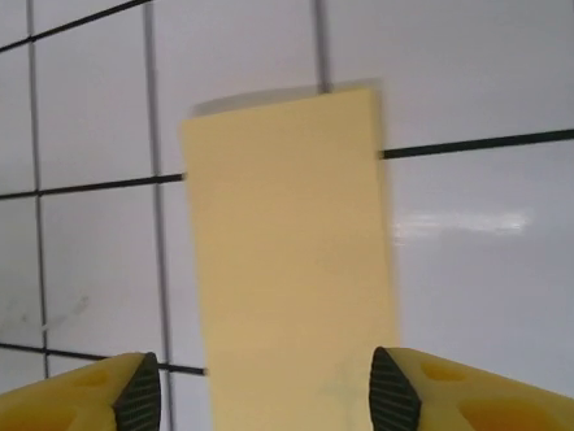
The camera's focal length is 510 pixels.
Prompt: Work out how far the spot at pixel 552,122 is from the camera's viewpoint. In meters, please.
Response: The depth is 0.188 m.

Prompt: depth from camera for the paper located at 294,247
In meters, please.
Response: 0.237 m or so.

Prompt: The spot at pixel 86,74 vs the spot at pixel 329,278, which is nearer the lens?
Response: The spot at pixel 329,278, it seems.

Prompt: The paper located at 294,247 to the spot at pixel 330,123, how far, in meters?
Response: They're about 0.058 m apart.

